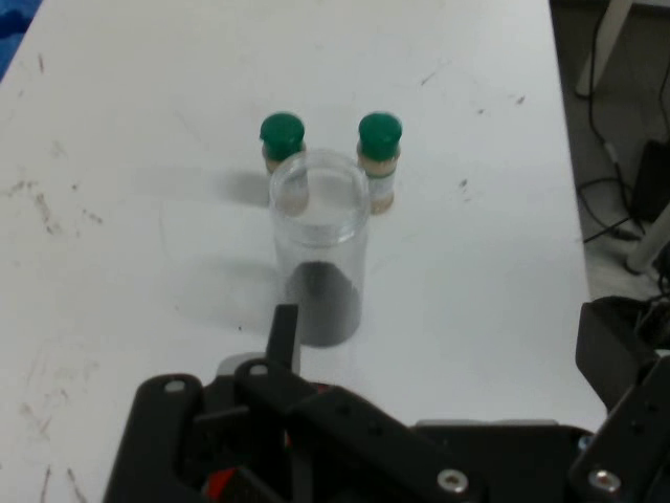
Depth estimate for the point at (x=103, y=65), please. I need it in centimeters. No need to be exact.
69

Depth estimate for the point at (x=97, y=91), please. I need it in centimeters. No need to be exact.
67

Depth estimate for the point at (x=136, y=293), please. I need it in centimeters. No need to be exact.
55

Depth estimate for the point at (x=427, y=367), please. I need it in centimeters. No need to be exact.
51

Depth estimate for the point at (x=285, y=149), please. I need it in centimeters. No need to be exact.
52

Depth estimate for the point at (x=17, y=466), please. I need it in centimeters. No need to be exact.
47

